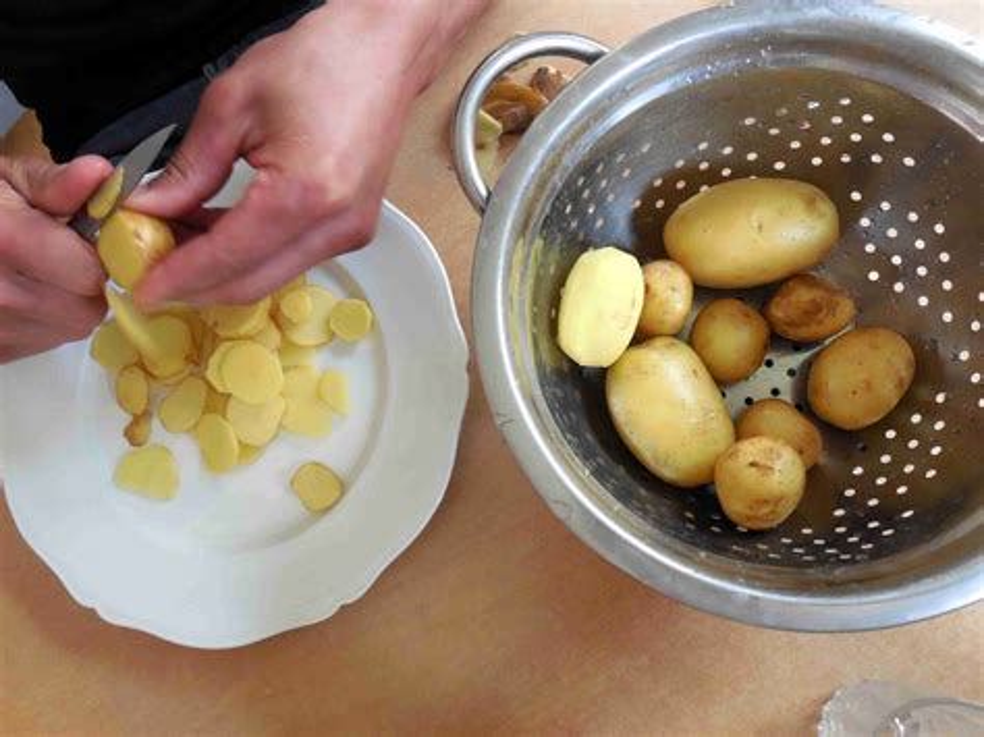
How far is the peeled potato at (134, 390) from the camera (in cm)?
64.6
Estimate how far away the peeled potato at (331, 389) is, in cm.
64.9
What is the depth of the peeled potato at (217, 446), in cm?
63.2
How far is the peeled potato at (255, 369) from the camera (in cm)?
61.7
